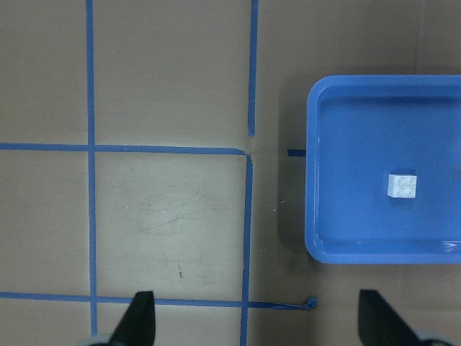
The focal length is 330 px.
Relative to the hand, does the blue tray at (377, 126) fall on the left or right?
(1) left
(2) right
2
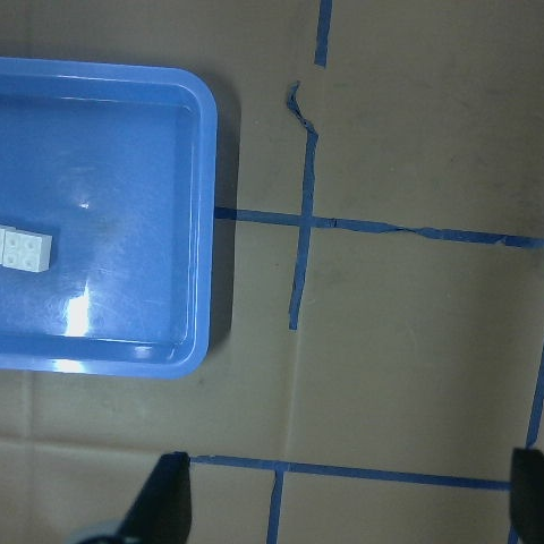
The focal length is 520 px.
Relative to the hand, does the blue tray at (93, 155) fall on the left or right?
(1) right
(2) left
2
